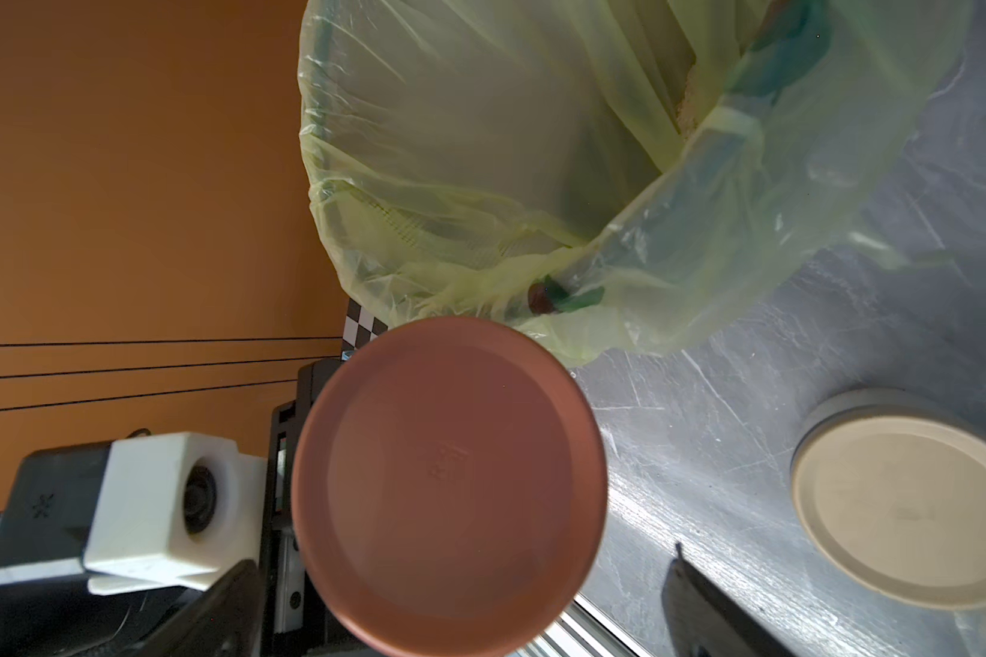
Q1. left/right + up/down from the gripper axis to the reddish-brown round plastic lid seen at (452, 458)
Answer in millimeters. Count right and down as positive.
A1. -3, -25

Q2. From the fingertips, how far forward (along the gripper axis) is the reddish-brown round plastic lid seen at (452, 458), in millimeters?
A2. 11

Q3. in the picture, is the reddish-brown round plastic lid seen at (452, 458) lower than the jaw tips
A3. no

